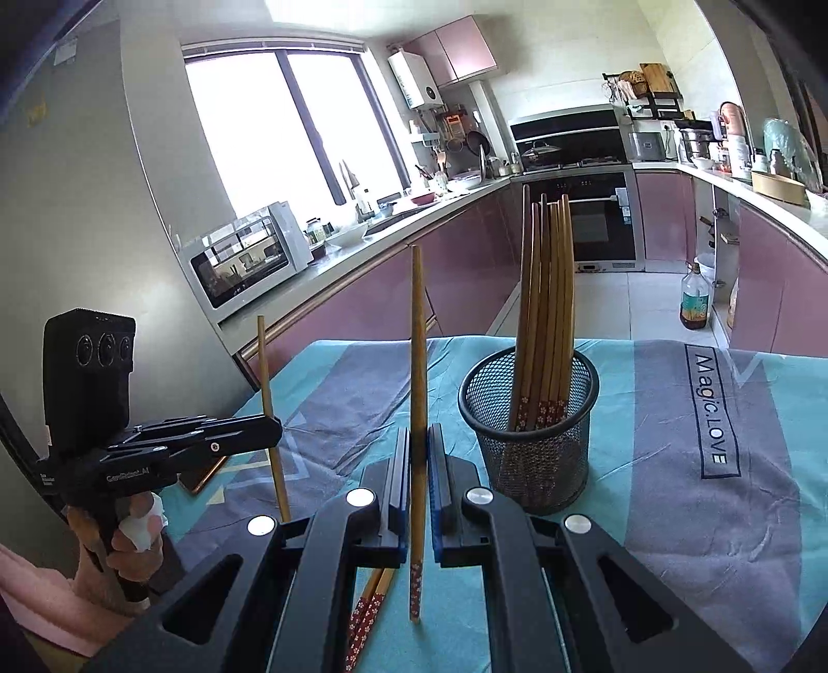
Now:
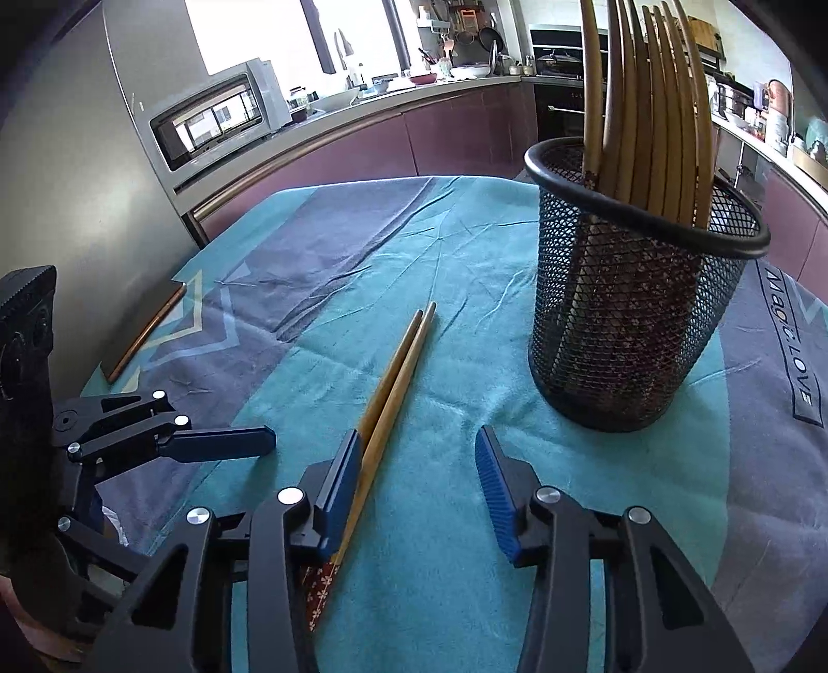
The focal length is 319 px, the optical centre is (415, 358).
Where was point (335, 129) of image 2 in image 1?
[354, 269]
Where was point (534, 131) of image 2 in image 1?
hidden
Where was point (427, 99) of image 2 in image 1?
[430, 225]
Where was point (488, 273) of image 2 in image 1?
hidden
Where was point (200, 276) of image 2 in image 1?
hidden
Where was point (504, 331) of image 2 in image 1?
[476, 464]
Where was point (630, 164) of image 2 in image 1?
[528, 365]
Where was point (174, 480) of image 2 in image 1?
hidden
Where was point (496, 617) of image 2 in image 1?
[466, 618]
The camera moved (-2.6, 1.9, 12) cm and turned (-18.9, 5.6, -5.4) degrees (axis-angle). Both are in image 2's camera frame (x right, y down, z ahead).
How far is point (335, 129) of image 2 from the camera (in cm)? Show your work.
In image 1: (354, 269)
Lens distortion: too large to triangulate
Depth: about 63.1 cm
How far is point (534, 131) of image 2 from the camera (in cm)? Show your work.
In image 1: hidden, so can't triangulate
Depth: about 163.5 cm
